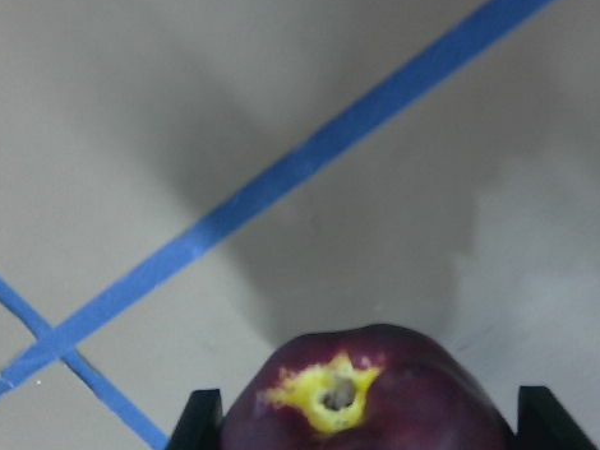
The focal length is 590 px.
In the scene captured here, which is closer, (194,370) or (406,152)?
(406,152)

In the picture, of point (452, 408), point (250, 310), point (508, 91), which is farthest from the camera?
point (250, 310)

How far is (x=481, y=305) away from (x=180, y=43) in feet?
0.41

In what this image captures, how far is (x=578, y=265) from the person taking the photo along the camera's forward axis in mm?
183

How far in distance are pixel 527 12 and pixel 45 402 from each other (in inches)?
8.85

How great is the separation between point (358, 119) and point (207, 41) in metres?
0.05

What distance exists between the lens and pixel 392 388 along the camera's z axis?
142 millimetres

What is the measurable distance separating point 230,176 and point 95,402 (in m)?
0.12

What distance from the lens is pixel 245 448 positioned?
0.14 meters

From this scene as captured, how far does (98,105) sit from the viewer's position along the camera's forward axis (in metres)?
0.18

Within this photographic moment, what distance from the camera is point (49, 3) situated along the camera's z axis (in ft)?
0.57

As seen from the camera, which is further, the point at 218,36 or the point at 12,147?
the point at 12,147

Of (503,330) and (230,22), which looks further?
(503,330)

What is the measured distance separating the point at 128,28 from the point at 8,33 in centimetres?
3.9

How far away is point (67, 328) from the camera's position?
0.737 ft

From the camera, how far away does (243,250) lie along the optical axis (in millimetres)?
199

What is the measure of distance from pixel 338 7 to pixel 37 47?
0.09 metres

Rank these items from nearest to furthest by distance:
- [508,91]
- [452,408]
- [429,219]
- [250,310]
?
[452,408], [508,91], [429,219], [250,310]

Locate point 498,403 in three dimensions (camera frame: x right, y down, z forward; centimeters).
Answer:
(7.1, 6.4, 21.2)

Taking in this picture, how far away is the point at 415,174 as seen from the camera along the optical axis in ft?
0.58

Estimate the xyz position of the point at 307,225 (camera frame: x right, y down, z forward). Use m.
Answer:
(0.002, 0.000, 0.191)

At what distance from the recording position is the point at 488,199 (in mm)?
178

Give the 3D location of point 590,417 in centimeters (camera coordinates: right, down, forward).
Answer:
(10.2, 6.8, 20.8)
